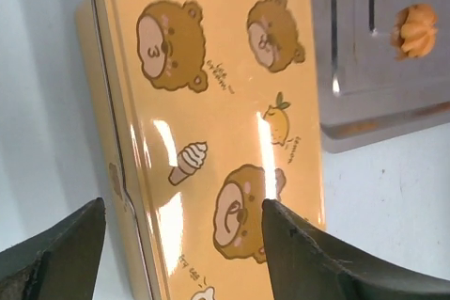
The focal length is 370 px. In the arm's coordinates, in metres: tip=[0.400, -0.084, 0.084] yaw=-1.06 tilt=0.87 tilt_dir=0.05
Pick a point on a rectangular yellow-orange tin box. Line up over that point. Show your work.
Rectangular yellow-orange tin box: at (198, 53)
Where the gripper would land: (163, 199)
Gap right in the picture ≈ 0.016 m
Gap up in the picture ≈ 0.064 m
Picture right, in the arm's axes = (cos(yaw), sin(yaw)) = (cos(-1.06), sin(-1.06)) = (0.489, -0.872)
Picture up, in the arm's axes = (-sin(yaw), cos(yaw)) = (0.872, 0.489)
Move = gap right × picture right + gap up × picture up = 0.016 × (0.489, -0.872) + 0.064 × (0.872, 0.489) = (0.064, 0.017) m
Goal = tip + move = (0.400, -0.084) + (0.064, 0.017) = (0.464, -0.067) m
Length of the move = √(0.064² + 0.017²) = 0.066 m
Lined up before moving (within 0.02 m)? 0.066 ≥ 0.02, so no
